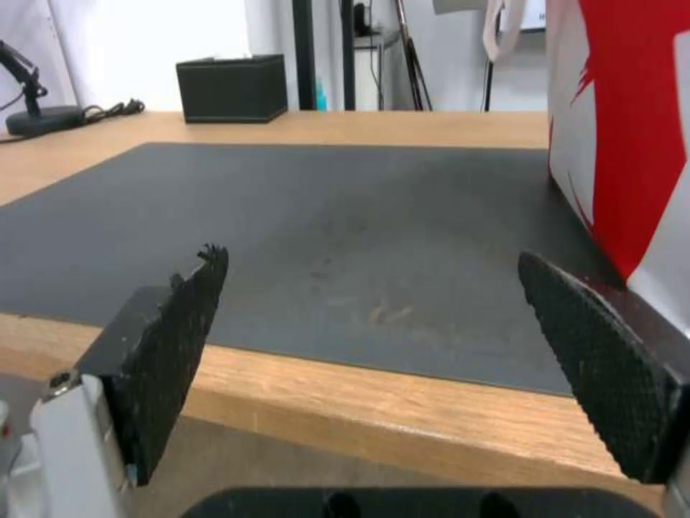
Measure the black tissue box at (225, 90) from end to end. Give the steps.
Actual size ≈ 22.6 cm
Edges: (180, 93), (285, 87)
Size in the image = √((285 − 180)² + (93 − 87)²) = 105 px
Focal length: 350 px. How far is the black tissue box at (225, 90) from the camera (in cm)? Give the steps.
Distance from the camera = focal length × actual size / size in the image = 350 × 22.6 / 105 = 75.3 cm
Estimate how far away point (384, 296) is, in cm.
27.1
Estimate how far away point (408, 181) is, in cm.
44.2
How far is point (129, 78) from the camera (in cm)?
91.6
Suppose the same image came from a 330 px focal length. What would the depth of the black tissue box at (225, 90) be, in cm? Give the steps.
Distance from the camera = focal length × actual size / size in the image = 330 × 22.6 / 105 = 71.0 cm
